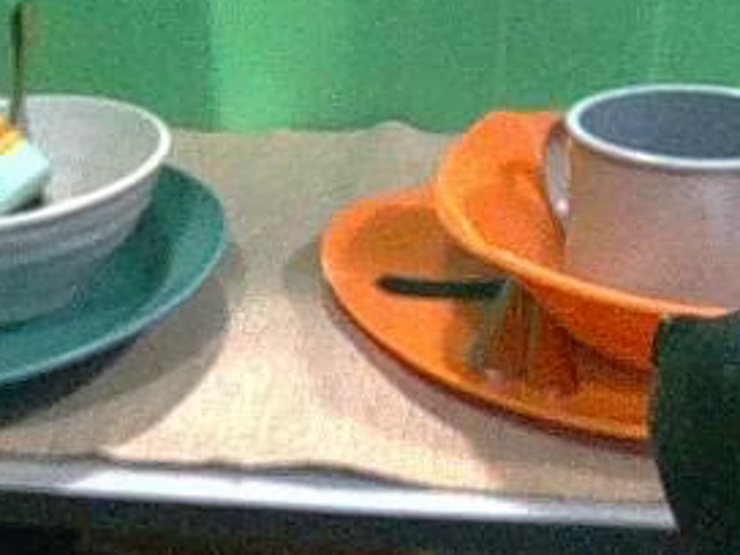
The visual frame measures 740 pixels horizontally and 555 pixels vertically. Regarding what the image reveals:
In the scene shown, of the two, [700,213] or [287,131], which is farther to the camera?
[287,131]

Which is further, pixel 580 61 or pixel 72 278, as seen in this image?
pixel 580 61

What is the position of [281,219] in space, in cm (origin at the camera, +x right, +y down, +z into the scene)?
(-4.3, -2.7, 52.9)

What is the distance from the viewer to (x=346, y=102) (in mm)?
625

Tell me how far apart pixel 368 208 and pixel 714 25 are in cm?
22.8

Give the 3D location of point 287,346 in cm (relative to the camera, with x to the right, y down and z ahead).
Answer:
(-3.3, 2.7, 42.3)

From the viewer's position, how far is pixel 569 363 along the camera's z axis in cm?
39.2

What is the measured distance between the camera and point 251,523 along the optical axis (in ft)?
1.16

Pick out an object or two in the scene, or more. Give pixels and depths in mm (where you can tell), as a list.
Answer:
- white bowl (44,210)
- teal plate (148,273): 443 mm

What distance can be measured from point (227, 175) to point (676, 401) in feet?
1.61

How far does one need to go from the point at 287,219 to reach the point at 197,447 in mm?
181

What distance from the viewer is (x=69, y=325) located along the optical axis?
16.64 inches

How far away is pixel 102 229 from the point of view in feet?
1.33

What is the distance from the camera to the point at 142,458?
1.196 ft

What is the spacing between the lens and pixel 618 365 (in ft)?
1.27

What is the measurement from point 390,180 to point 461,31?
0.10 m

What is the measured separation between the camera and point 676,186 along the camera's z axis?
14.45 inches

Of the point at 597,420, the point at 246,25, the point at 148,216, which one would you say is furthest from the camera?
the point at 246,25
